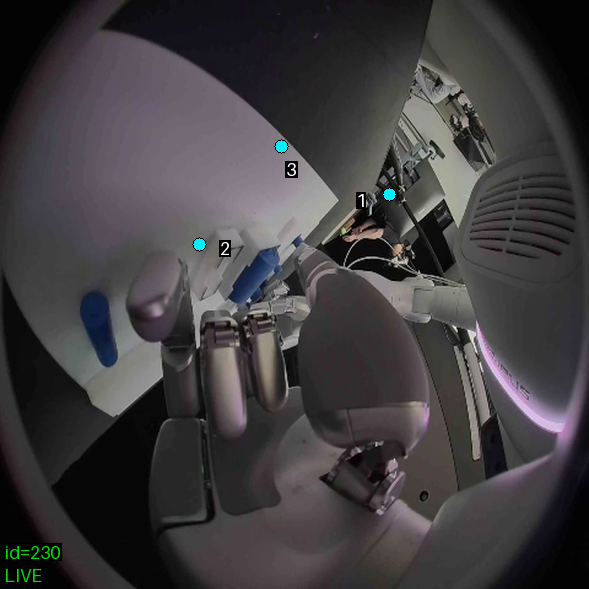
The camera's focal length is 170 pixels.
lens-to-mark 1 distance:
66.2 cm
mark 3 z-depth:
8.3 cm
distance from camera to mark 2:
9.7 cm
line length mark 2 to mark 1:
86.4 cm
